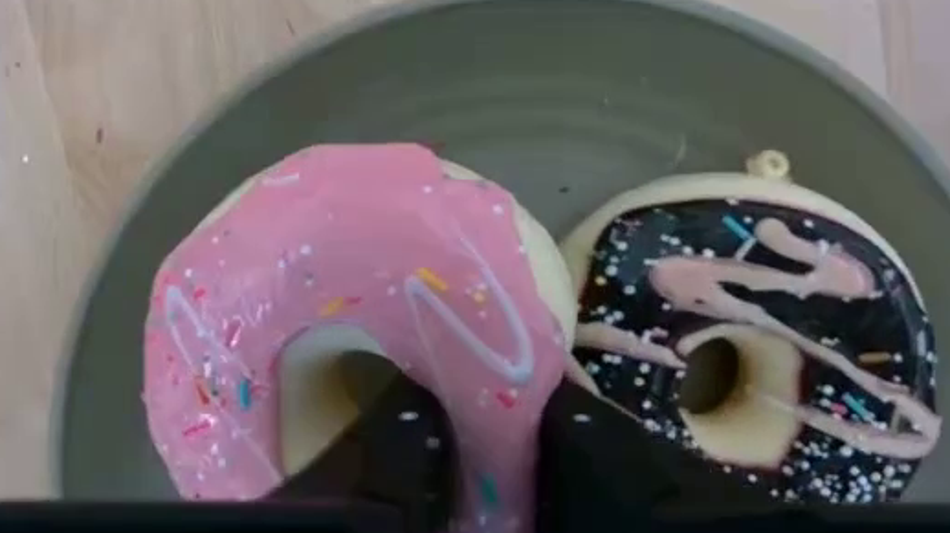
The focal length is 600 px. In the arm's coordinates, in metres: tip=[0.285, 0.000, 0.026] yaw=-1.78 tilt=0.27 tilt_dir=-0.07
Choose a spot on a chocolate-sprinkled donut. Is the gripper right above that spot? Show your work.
Chocolate-sprinkled donut: at (765, 358)
Where the gripper would land: (475, 377)
Gap right in the picture ≈ 0.055 m
Gap up in the picture ≈ 0.004 m
Picture right, in the arm's axes = (cos(yaw), sin(yaw)) = (cos(-1.78), sin(-1.78)) = (-0.208, -0.978)
Picture up, in the arm's axes = (-sin(yaw), cos(yaw)) = (0.978, -0.208)
Move = gap right · picture right + gap up · picture up = 0.055 · (-0.208, -0.978) + 0.004 · (0.978, -0.208) = (-0.008, -0.055) m
Target = tip + move = (0.285, 0.000) + (-0.008, -0.055) = (0.277, -0.055) m
Distance to move = √((-0.008)² + (-0.055)²) = 0.056 m
Lined up (within 0.02 m)? 0.056 ≥ 0.02, so no
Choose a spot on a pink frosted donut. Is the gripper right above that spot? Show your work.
Pink frosted donut: at (362, 293)
Where the gripper would land: (475, 377)
Gap right in the picture ≈ -0.018 m
Gap up in the picture ≈ 0.018 m
Picture right, in the arm's axes = (cos(yaw), sin(yaw)) = (cos(-1.78), sin(-1.78)) = (-0.208, -0.978)
Picture up, in the arm's axes = (-sin(yaw), cos(yaw)) = (0.978, -0.208)
Move = gap right · picture right + gap up · picture up = -0.018 · (-0.208, -0.978) + 0.018 · (0.978, -0.208) = (0.021, 0.014) m
Target = tip + move = (0.285, 0.000) + (0.021, 0.014) = (0.306, 0.014) m
Distance to move = √(0.021² + 0.014²) = 0.025 m
Lined up (within 0.02 m)? 0.025 ≥ 0.02, so no
